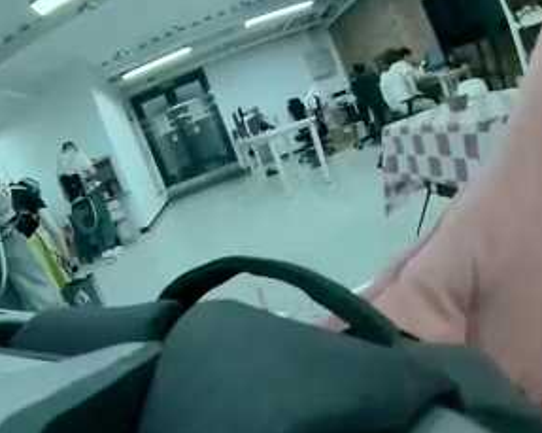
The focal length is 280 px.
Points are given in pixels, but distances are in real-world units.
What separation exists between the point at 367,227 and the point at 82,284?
6.846 ft

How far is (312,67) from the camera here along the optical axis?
4.686m

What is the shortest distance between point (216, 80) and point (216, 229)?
2.755 m

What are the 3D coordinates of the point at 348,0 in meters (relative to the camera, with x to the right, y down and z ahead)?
(1.609, -3.748, 4.552)

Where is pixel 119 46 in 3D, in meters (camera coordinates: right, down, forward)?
(-2.188, -2.689, 3.573)

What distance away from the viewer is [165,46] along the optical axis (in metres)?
4.016

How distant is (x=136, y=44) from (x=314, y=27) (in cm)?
305.7

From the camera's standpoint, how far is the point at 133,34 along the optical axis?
342.0 centimetres

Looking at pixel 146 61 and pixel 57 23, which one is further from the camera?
pixel 146 61

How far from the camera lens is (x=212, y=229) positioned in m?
3.182

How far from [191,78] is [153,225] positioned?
2.511 meters

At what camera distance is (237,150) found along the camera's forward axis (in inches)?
181.31

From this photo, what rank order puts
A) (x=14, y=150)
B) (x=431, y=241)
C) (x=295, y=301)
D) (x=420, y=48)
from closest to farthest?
(x=431, y=241) < (x=295, y=301) < (x=14, y=150) < (x=420, y=48)

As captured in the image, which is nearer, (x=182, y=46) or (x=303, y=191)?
(x=303, y=191)

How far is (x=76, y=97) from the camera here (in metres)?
3.308

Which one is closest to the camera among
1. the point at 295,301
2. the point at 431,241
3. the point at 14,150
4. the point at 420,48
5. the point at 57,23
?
the point at 431,241

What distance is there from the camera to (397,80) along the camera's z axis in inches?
120.88

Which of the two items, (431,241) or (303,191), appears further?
(303,191)

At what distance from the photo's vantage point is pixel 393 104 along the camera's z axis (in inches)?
118.84

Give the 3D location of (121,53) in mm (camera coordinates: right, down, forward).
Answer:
(-2311, -2735, 3853)

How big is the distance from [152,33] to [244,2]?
159.7 centimetres

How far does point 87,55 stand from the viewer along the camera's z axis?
10.833ft

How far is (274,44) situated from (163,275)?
4.163 m
